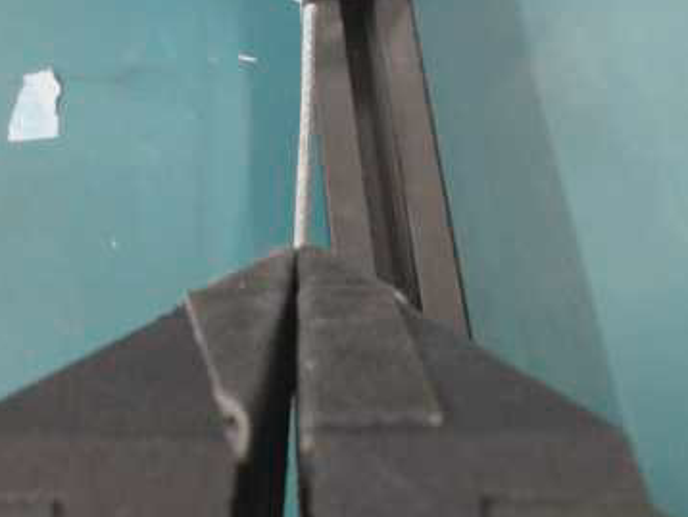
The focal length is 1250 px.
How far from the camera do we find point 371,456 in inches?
3.24

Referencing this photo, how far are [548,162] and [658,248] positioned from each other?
28 mm

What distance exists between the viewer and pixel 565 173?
0.248 m

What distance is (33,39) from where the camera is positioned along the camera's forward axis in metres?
0.273

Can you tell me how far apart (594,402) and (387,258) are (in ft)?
0.166

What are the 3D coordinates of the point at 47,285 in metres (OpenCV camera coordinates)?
(-0.057, 0.005, 0.239)

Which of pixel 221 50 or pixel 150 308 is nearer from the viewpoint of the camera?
pixel 150 308

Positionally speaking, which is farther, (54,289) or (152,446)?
(54,289)

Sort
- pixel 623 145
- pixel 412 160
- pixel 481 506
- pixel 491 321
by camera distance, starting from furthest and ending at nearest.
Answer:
pixel 623 145
pixel 491 321
pixel 412 160
pixel 481 506

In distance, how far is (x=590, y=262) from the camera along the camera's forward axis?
23.7cm

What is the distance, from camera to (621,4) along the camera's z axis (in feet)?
0.891

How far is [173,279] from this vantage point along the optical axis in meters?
0.238

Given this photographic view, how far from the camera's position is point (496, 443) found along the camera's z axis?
0.275ft

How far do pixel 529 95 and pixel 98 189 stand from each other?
0.090m

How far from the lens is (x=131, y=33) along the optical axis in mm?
273

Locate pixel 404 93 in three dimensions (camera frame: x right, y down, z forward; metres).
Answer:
(0.010, -0.028, 0.213)

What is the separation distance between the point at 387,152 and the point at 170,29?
8.4 centimetres

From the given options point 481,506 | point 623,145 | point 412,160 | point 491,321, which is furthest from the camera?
point 623,145

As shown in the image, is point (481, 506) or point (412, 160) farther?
point (412, 160)

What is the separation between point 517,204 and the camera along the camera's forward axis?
0.803 feet

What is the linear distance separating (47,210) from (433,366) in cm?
16.2

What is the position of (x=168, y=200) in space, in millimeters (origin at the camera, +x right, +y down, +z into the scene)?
(-35, -11, 248)

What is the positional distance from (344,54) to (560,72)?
0.207 ft
